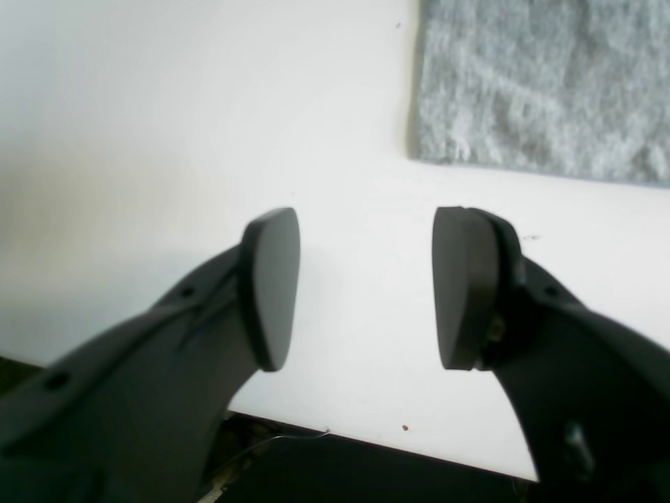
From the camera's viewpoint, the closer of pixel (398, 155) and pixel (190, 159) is pixel (398, 155).
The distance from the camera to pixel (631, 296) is 14.4 cm.
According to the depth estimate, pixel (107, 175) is 21.8 cm from the camera.
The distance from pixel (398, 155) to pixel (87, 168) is 17.0 cm.
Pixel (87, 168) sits 22.2 cm from the camera.
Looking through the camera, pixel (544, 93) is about 16.1 cm away.
